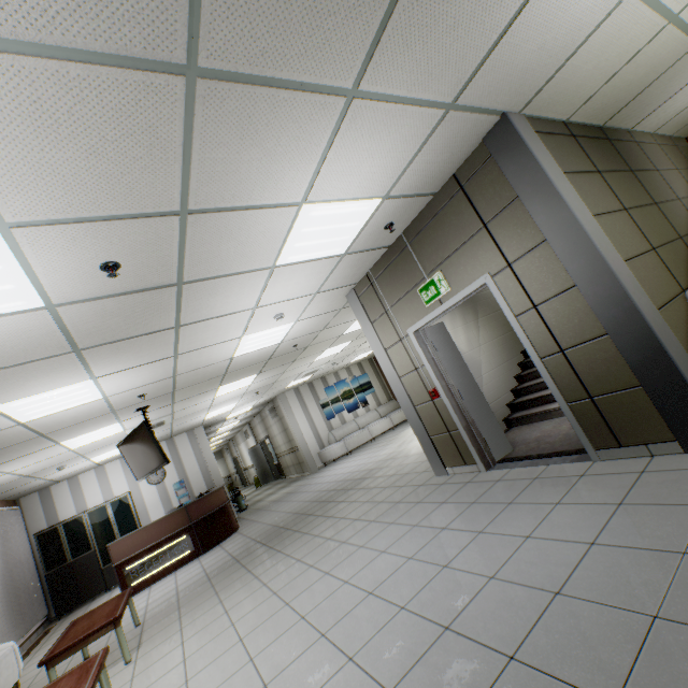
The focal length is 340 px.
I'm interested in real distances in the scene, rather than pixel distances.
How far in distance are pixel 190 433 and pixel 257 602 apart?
29.6 feet

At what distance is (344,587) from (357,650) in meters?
0.99

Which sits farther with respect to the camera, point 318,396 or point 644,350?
point 318,396

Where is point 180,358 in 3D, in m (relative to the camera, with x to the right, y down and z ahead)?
(-2.47, 0.22, 5.18)

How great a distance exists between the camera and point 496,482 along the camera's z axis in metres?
4.06

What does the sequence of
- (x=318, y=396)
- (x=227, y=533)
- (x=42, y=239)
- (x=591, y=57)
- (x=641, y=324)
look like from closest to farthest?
(x=42, y=239) < (x=641, y=324) < (x=591, y=57) < (x=227, y=533) < (x=318, y=396)

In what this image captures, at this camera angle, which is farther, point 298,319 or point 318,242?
point 298,319

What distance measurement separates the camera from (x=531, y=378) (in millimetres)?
6469

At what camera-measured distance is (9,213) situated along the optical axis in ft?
6.32

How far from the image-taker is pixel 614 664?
151cm

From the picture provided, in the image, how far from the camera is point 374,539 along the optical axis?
4.13 m

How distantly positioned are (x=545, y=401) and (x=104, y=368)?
6558mm

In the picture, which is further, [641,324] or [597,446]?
[597,446]

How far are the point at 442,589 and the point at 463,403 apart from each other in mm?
2636

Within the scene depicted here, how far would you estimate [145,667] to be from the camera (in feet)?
12.2

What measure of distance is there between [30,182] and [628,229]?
478 centimetres

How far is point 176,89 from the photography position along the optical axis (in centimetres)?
173

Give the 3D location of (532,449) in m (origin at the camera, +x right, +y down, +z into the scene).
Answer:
(2.47, 1.39, 4.51)

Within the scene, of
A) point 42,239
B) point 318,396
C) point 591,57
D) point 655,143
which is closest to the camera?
point 42,239

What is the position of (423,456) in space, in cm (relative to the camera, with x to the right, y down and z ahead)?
(164, 234, 715)

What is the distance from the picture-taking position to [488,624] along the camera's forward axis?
81.2 inches

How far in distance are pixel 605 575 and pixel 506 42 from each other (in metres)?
3.50

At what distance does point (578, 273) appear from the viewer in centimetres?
304
